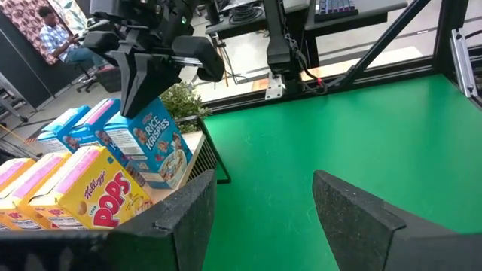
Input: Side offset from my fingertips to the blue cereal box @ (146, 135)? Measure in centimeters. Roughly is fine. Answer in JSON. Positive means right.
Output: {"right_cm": -13}
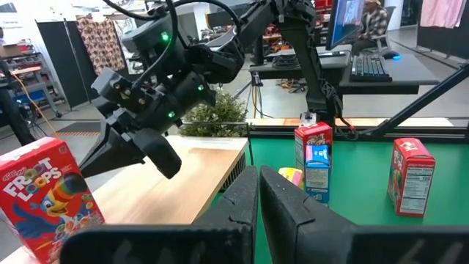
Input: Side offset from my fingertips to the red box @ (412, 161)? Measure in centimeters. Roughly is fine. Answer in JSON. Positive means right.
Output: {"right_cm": 28}
